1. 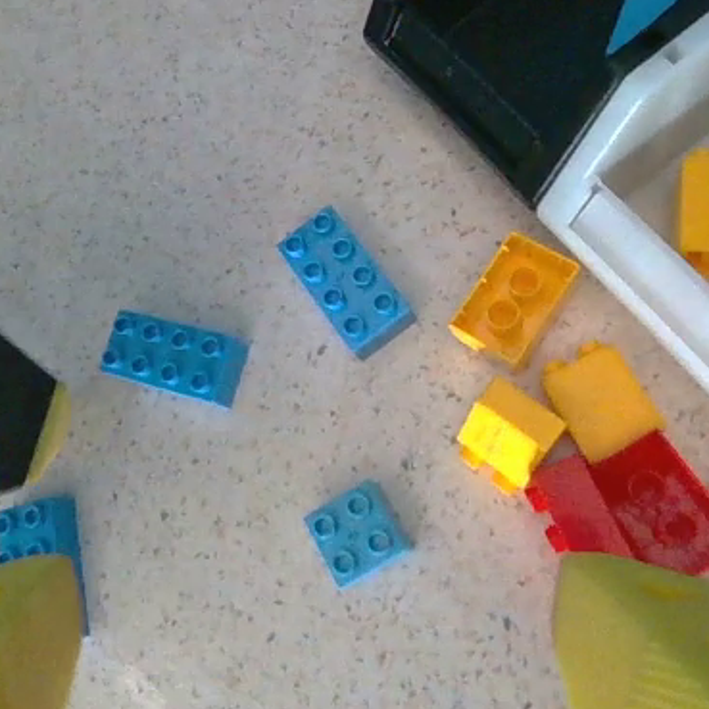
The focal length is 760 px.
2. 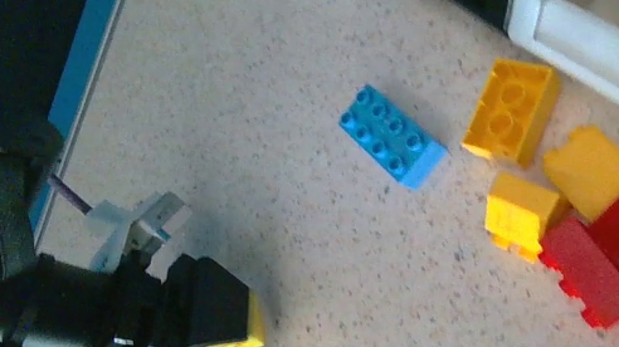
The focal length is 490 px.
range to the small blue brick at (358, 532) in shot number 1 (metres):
0.297
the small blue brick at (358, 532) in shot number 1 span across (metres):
0.033
